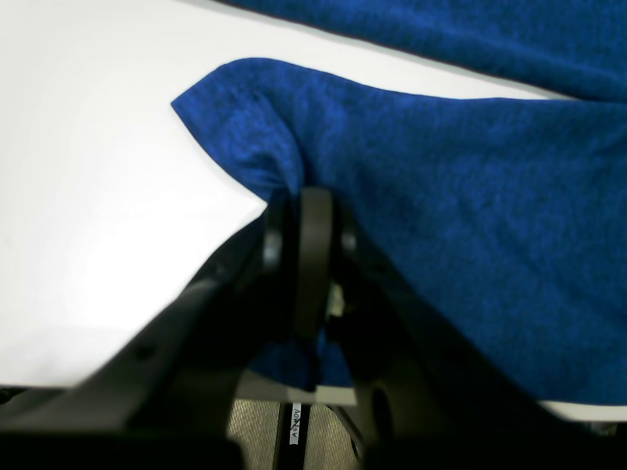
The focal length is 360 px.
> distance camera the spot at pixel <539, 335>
Around 0.141 meters.
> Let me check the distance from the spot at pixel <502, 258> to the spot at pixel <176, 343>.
Around 0.128 meters.
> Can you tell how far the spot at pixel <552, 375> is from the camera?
Around 0.142 meters.
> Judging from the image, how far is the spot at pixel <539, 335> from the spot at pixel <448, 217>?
Around 0.060 meters.
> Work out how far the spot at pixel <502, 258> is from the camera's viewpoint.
Around 0.142 meters.
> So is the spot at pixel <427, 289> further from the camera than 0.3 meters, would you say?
No.
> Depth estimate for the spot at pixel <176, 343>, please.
Around 0.062 meters.
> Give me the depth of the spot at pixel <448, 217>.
Around 0.141 meters.
